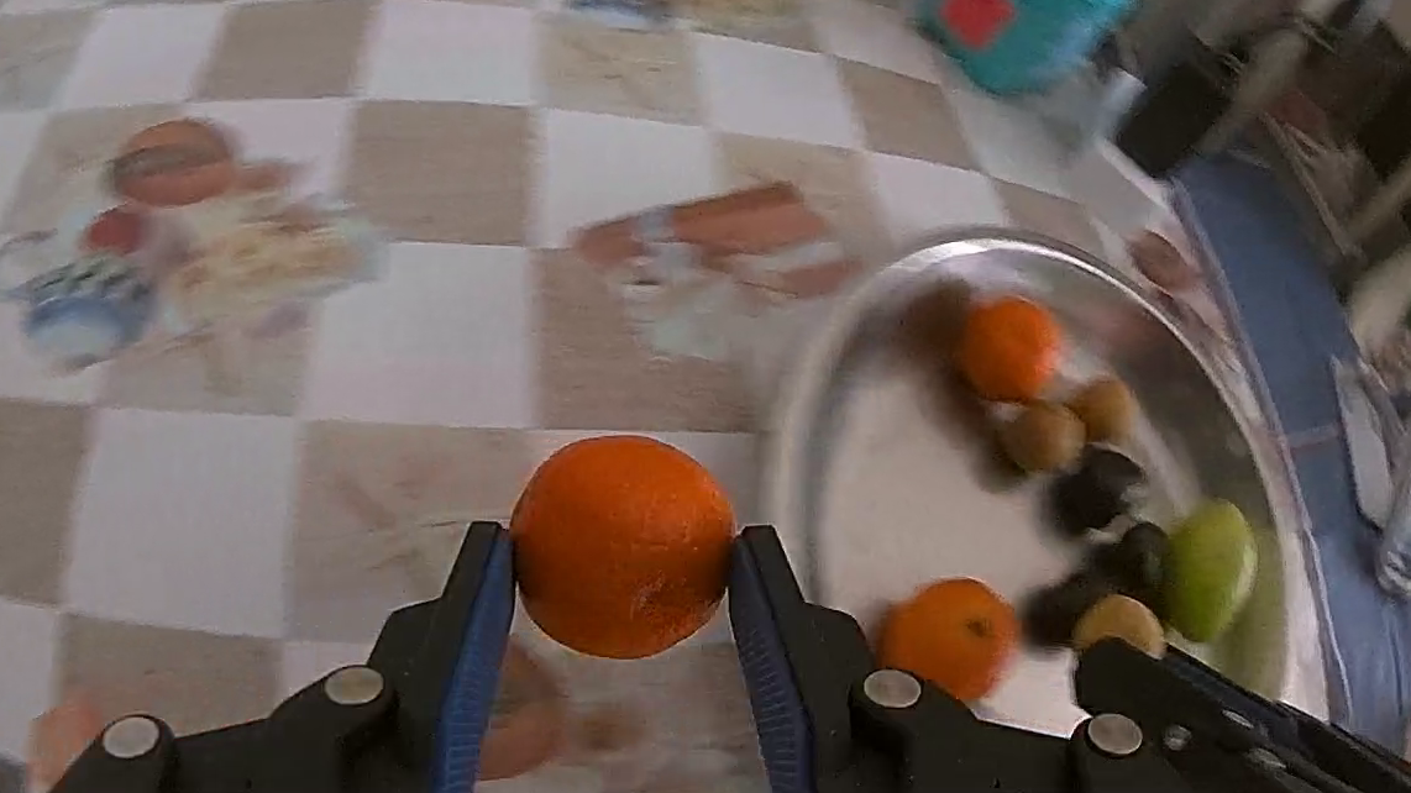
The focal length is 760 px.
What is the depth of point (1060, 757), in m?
0.065
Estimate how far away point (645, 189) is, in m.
0.262
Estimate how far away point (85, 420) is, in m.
0.185
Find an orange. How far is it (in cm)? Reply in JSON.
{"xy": [623, 530], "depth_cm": 11.5}
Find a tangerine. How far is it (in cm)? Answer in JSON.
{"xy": [1007, 351], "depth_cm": 22.8}
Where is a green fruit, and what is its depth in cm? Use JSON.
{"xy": [1213, 557], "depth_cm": 19.7}
